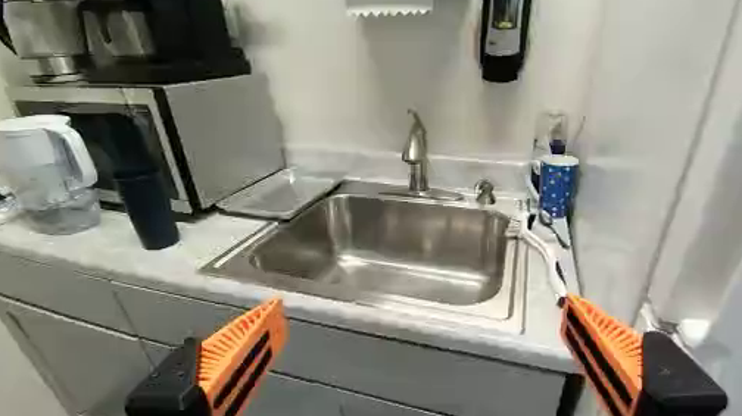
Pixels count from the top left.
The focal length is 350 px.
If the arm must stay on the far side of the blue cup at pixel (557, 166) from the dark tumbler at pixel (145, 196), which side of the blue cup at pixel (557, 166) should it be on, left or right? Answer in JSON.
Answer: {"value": "right"}
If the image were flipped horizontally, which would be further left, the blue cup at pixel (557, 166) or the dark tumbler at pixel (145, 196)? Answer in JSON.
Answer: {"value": "the blue cup"}
